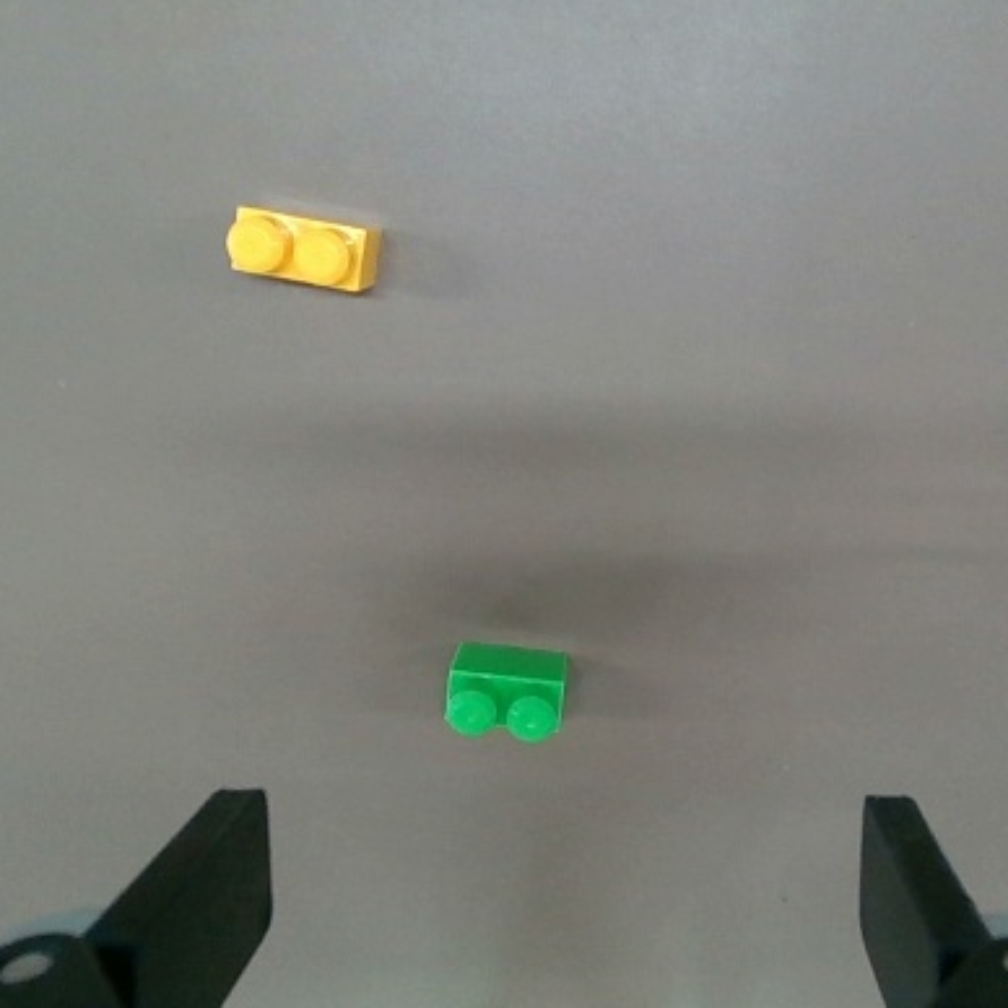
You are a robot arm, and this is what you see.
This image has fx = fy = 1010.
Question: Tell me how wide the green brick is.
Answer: The breadth of the green brick is about 4.3 cm.

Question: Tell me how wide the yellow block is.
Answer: The breadth of the yellow block is about 3.2 cm.

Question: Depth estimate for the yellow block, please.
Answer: The yellow block has a depth from the camera of 48.3 cm.

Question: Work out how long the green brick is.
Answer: The length of the green brick is about 6.4 cm.

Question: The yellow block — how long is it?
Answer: Lengthwise, the yellow block comes in at around 7.0 cm.

